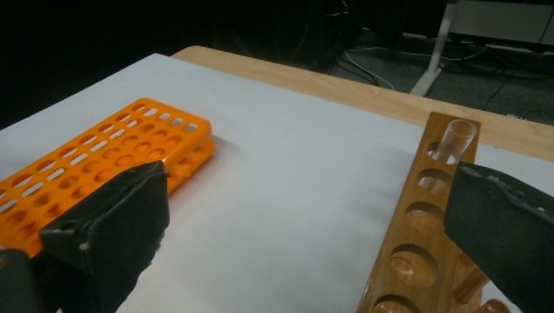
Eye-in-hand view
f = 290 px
### When you look at this photo, can you tell me which of the two, pixel (482, 123) or pixel (356, 253), is positioned farther away from the camera that took it?
pixel (482, 123)

### What is the distance between pixel (350, 84) and pixel (482, 123), measured point to point, in cm? Round it. Leave out the unit.
19

### Depth reading at pixel (340, 198), in cm? Round it. Leave out the unit.
28

### Which is nearer to us in this shot, pixel (350, 84) or pixel (161, 115)?
pixel (161, 115)

### Camera distance of pixel (277, 119), in cm? Round it. Leave out the unit.
38

